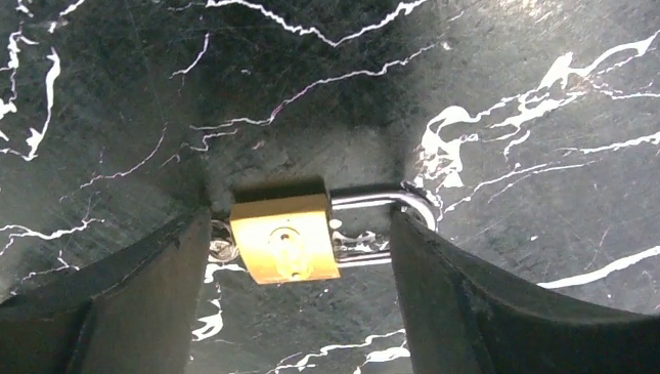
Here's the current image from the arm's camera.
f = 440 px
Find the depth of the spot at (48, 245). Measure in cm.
16.3 centimetres.
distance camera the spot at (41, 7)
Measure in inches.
3.9 inches.
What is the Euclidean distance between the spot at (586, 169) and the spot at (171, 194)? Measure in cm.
13.1 centimetres.
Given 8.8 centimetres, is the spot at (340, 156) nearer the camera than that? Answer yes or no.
No.
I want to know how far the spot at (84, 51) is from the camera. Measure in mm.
108 millimetres.
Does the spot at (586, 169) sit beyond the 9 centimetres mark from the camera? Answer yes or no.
Yes.
